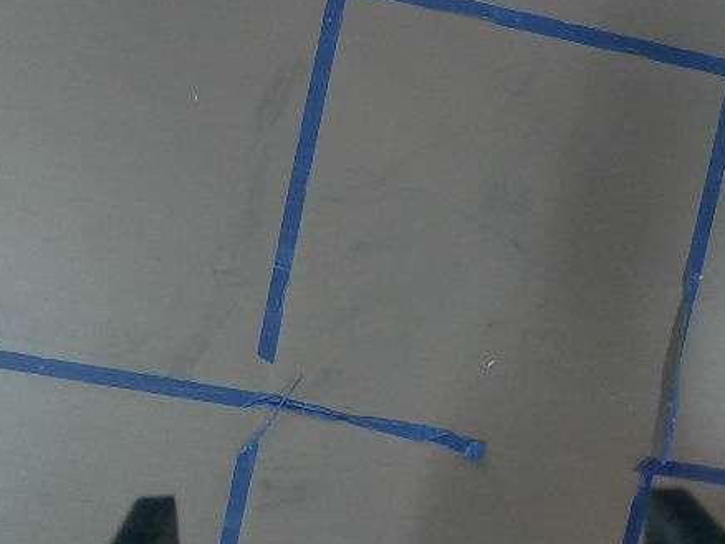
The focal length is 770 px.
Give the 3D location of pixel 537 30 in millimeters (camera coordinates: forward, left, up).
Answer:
(419, -97, 134)

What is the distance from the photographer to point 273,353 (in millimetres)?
431

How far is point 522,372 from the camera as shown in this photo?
44.8 centimetres

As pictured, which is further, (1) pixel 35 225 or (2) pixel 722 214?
(2) pixel 722 214

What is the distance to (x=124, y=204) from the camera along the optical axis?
0.410 meters

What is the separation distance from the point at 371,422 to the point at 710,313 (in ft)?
0.690

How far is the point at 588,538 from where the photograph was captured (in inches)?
18.44

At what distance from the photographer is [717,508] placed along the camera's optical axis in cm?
47.5

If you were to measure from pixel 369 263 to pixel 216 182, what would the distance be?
96 mm

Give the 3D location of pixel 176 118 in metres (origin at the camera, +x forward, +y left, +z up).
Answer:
(0.406, 0.100, 0.083)

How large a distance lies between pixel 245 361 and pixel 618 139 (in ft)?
0.805

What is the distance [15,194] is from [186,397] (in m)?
0.143

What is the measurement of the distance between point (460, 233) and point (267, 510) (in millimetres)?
192

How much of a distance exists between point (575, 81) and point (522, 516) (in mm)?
255

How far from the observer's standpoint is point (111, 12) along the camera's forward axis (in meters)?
0.394

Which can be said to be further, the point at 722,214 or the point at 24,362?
the point at 722,214

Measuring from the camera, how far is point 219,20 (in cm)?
40.1

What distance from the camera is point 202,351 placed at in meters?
0.427

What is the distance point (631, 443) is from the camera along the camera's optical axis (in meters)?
0.462

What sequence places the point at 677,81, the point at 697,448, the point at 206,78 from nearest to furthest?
the point at 206,78 → the point at 677,81 → the point at 697,448

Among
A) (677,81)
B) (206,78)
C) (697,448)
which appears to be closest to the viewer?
(206,78)

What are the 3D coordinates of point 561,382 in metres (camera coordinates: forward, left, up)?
(0.452, -0.116, -0.064)

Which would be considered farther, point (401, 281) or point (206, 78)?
point (401, 281)
